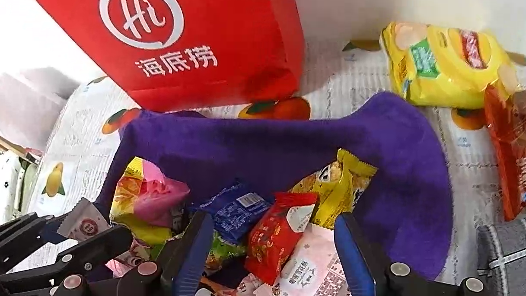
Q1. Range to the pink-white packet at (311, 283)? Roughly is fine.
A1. Approximately 16 cm.

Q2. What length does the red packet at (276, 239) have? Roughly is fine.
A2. Approximately 7 cm.

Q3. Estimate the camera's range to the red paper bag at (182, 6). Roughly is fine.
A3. Approximately 18 cm.

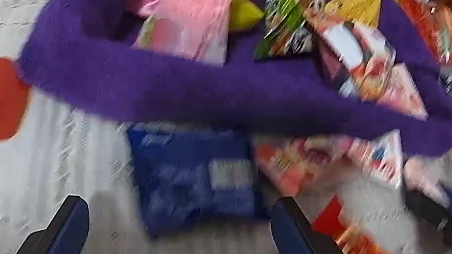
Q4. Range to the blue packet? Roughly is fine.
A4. Approximately 13 cm.

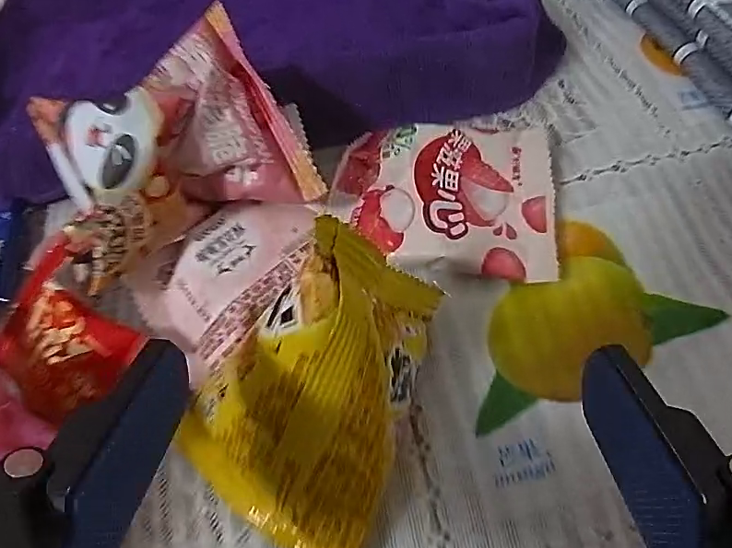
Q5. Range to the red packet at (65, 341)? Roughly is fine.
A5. Approximately 16 cm.

